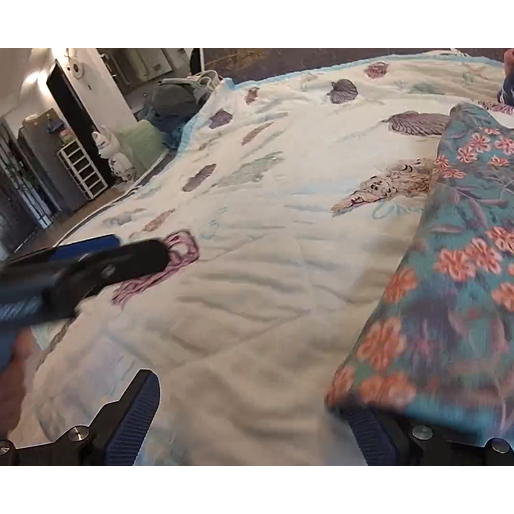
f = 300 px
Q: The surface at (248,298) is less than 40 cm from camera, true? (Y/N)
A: Y
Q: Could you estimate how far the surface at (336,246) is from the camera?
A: The surface at (336,246) sits about 17.4 cm away.
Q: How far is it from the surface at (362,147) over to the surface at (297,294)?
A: roughly 20.9 cm
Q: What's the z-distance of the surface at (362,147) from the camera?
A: Its depth is about 28.4 cm.
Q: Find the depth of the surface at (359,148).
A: Looks like 28.5 cm.
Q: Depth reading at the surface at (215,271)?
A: 19.8 cm from the camera.
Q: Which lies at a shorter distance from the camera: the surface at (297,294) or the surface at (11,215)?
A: It looks like the surface at (297,294) is nearer.
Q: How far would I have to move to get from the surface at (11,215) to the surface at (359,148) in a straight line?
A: approx 485.4 cm
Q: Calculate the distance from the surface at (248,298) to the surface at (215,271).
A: Approximately 4.3 cm.
